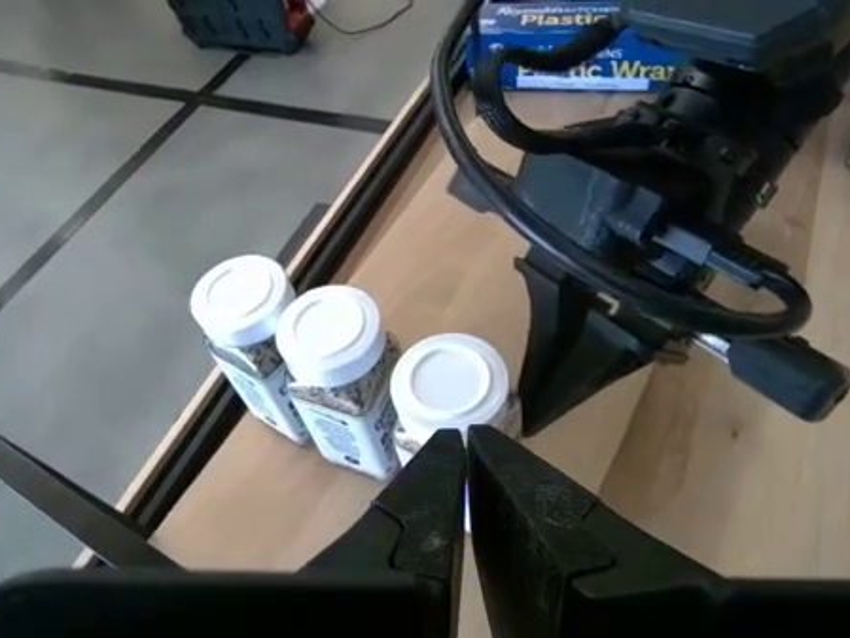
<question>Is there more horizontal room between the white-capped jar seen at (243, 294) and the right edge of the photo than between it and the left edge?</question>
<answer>Yes</answer>
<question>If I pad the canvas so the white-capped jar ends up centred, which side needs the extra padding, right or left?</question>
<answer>Left</answer>
